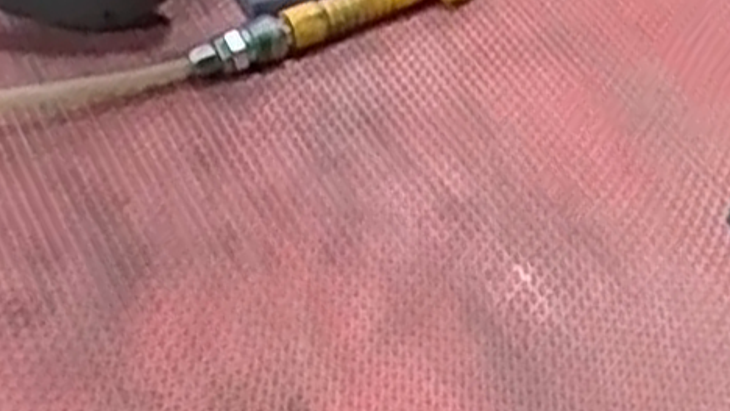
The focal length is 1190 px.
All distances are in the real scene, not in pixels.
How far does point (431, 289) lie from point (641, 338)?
0.10m

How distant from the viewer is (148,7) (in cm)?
65.8

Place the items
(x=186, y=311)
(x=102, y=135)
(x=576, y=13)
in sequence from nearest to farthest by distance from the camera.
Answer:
1. (x=186, y=311)
2. (x=102, y=135)
3. (x=576, y=13)

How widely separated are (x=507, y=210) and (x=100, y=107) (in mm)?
216

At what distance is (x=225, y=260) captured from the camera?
0.54 meters

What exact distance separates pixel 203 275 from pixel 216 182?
0.197 feet

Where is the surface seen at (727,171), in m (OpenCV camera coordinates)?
(0.181, -0.017, 0.588)

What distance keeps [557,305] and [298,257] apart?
0.391 feet

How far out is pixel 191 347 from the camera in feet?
1.68

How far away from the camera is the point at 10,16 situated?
68.3cm

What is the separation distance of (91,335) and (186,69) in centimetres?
16.6

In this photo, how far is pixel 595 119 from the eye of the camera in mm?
617

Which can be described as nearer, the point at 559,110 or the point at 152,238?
the point at 152,238

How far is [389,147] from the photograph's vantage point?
595 mm

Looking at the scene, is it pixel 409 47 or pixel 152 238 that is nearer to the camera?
pixel 152 238

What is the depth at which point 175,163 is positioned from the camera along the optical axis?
0.58 meters

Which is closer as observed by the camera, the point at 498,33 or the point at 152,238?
the point at 152,238

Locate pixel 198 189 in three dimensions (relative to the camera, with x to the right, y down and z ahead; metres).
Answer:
(-0.080, -0.008, 0.577)

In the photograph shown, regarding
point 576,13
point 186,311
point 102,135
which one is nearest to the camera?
point 186,311

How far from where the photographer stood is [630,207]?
57.1 cm

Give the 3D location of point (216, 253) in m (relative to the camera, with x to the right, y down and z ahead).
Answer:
(-0.068, 0.022, 0.547)

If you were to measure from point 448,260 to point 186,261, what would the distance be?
0.12 metres

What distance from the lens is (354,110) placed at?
2.022ft
